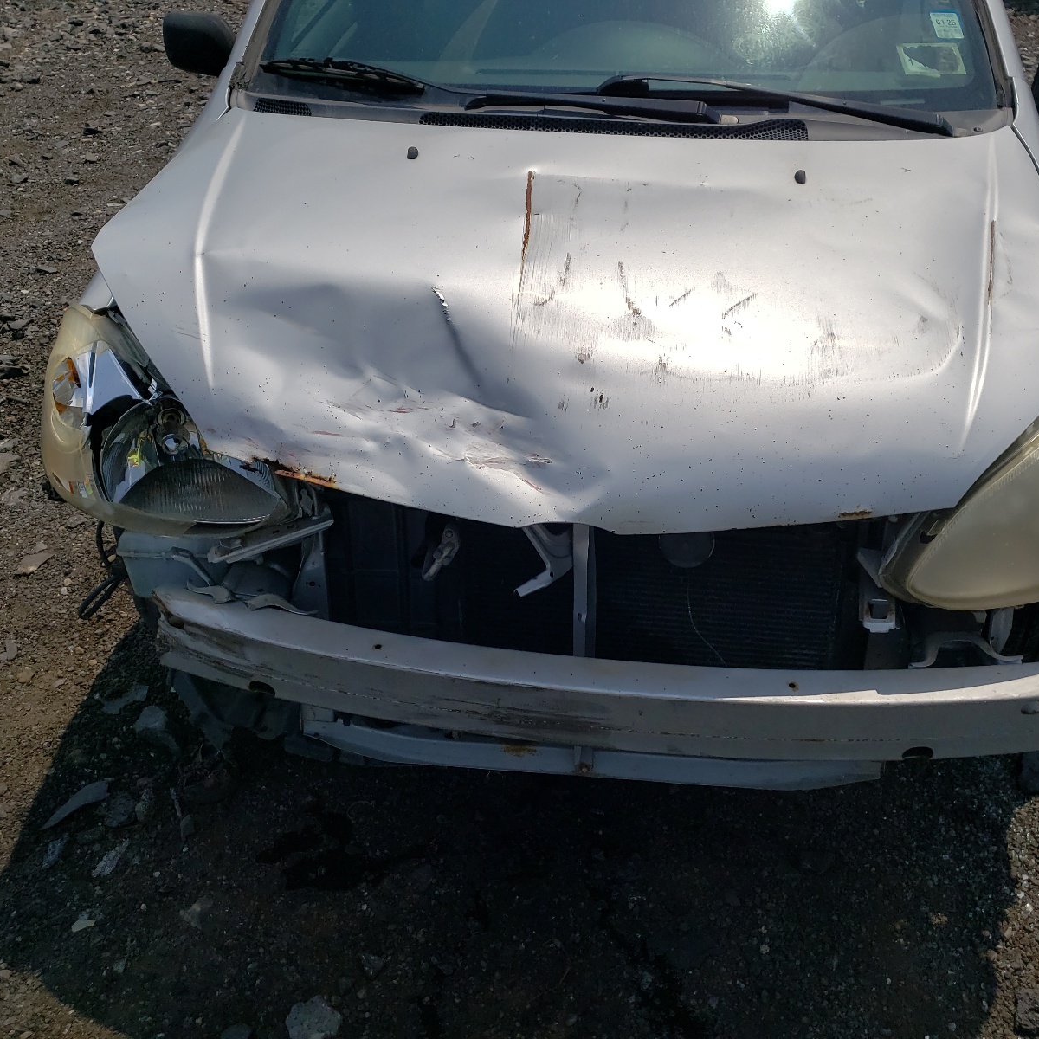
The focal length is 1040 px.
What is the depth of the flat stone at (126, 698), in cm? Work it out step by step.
Opposite edges: (103, 712), (148, 687)
Physical span ≈ 10.1 cm
Span in the image = √((148 − 103)² + (712 − 687)²) = 51 px
Depth = focal length × physical span / span in the image = 1040 × 10.1 / 51 = 206.0 cm
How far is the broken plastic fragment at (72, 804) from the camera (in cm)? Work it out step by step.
Opposite edges: (42, 826), (107, 791)
Physical span ≈ 13.0 cm
Span in the image = √((107 − 42)² + (826 − 791)²) = 74 px
Depth = focal length × physical span / span in the image = 1040 × 13.0 / 74 = 182.7 cm
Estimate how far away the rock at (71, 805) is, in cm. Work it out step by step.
Opposite edges: (42, 825), (107, 791)
Physical span ≈ 12.9 cm
Span in the image = √((107 − 42)² + (825 − 791)²) = 73 px
Depth = focal length × physical span / span in the image = 1040 × 12.9 / 73 = 183.8 cm
